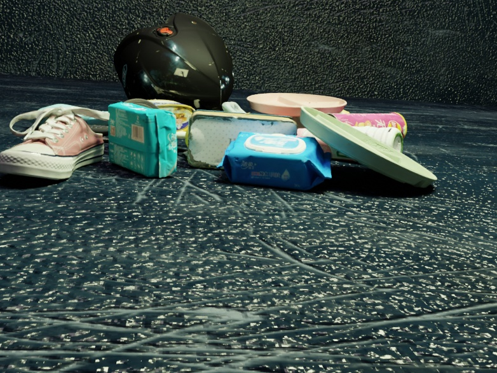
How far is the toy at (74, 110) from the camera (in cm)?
116.6
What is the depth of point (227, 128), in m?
0.879
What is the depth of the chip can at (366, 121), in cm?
128.0
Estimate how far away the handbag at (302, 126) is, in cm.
142.6
